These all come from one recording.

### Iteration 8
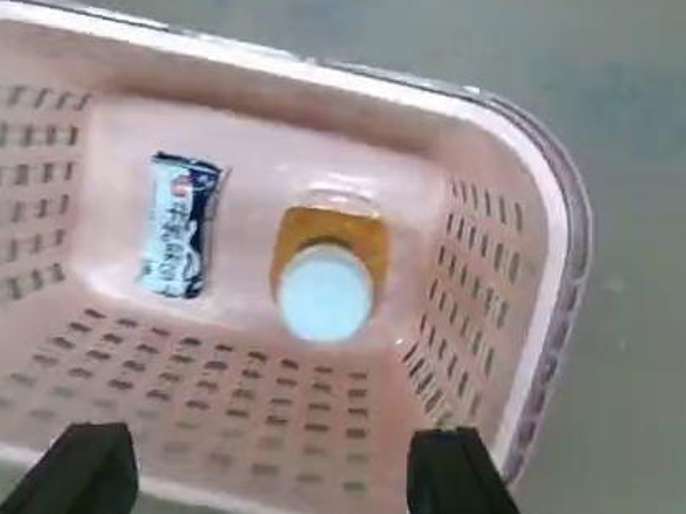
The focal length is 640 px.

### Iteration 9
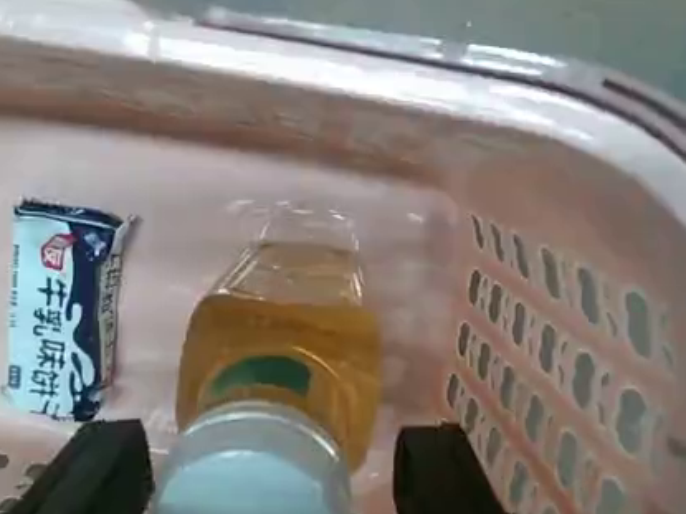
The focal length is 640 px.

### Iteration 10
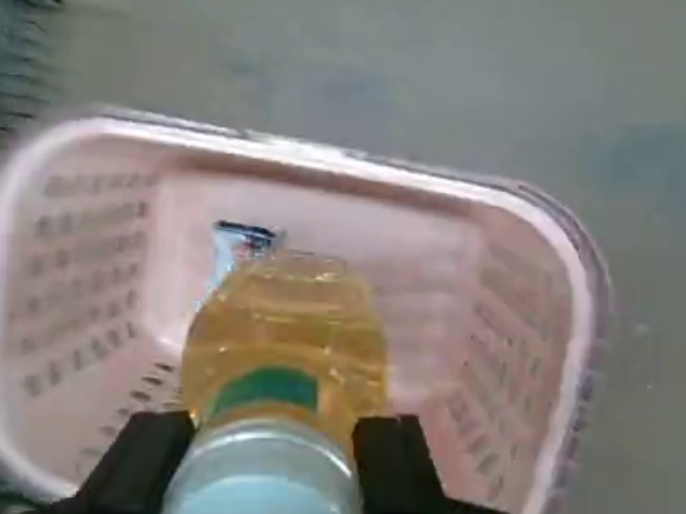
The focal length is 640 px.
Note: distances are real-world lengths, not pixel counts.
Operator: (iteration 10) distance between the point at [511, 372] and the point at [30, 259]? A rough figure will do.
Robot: 26 cm
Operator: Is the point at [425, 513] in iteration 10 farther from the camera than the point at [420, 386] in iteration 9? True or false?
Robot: False
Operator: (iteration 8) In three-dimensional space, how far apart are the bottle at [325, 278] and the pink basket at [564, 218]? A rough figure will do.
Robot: 10 cm
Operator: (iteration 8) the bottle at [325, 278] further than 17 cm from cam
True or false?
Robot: True
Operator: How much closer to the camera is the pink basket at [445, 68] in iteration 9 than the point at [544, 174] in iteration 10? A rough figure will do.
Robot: 34 cm
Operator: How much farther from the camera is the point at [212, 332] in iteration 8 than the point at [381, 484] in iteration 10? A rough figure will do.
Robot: 31 cm
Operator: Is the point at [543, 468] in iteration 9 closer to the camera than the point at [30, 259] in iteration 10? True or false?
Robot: True
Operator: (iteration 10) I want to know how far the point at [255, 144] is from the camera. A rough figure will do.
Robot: 29 cm
